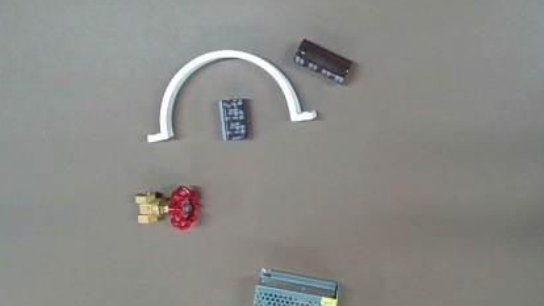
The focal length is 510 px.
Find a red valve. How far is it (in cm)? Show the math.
Pixel: (184, 205)
Opposite edges: (183, 185), (183, 229)
Span in pixels = 229 − 185 = 44 px
Physical span ≈ 5.1 cm
Distance from the camera = focal length × physical span / span in pixels = 510 × 5.1 / 44 = 59.1 cm
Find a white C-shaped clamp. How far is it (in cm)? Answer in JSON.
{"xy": [167, 107], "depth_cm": 59.5}
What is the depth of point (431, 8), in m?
0.57
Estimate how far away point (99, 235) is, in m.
0.65
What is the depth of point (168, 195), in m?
0.64
